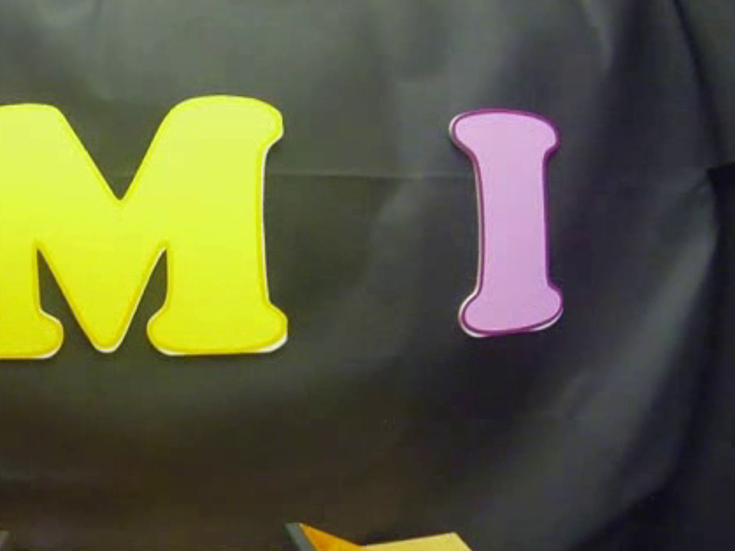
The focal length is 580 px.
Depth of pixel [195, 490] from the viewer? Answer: Roughly 64.2 cm.
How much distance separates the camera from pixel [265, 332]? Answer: Roughly 61.6 cm.
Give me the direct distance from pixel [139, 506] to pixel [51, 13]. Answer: Roughly 70.9 cm.
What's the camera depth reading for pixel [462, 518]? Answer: Roughly 78.1 cm.
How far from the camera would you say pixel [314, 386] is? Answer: Roughly 64.6 cm.
